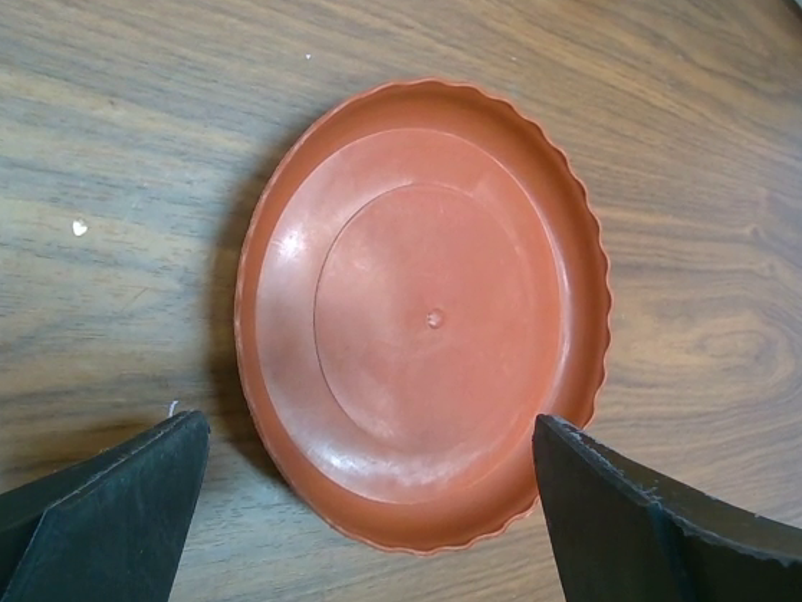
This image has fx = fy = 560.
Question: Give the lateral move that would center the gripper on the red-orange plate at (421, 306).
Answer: Should be 17mm to the right.

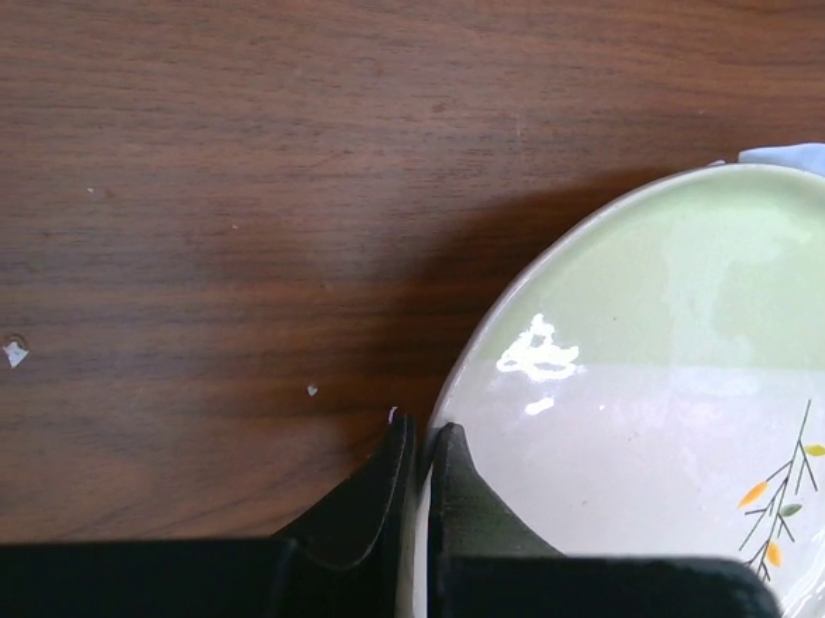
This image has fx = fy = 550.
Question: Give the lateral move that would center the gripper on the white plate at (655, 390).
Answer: Should be 71mm to the right.

